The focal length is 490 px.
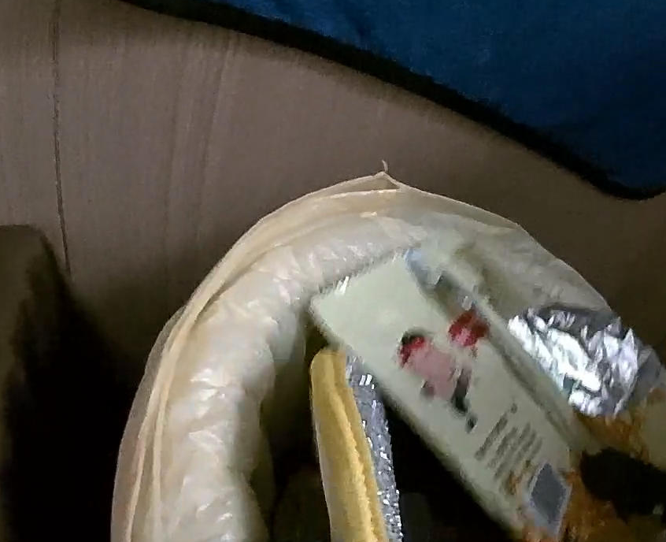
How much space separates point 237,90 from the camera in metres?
0.179

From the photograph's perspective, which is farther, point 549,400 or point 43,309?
point 43,309

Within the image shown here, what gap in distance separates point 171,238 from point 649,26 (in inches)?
9.84

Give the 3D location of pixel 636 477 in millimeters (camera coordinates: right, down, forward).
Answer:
(111, 70, 140)

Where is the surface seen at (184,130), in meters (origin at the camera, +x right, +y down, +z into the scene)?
(-0.059, -0.058, 0.184)

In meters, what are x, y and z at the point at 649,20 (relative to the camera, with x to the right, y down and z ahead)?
(0.144, -0.131, 0.174)

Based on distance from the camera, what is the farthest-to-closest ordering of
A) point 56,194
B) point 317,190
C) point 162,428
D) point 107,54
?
1. point 317,190
2. point 56,194
3. point 107,54
4. point 162,428

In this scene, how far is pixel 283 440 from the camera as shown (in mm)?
150

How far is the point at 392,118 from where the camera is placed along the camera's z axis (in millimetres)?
205

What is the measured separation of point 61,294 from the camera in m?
0.213

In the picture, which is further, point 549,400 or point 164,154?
point 164,154

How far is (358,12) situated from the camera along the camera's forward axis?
16.1 centimetres

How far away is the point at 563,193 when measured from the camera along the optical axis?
0.261 meters

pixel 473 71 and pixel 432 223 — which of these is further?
pixel 432 223

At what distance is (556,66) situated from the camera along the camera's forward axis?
191 millimetres

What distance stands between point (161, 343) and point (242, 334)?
0.025 metres

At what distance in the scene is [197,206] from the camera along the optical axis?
0.211m

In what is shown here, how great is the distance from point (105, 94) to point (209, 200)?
0.225 ft

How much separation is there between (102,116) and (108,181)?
3.1cm

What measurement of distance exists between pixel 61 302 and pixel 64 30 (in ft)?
0.430

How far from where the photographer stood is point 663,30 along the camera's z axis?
17.8cm

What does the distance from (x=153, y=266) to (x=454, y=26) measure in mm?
171

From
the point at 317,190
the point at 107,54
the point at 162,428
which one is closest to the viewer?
the point at 162,428
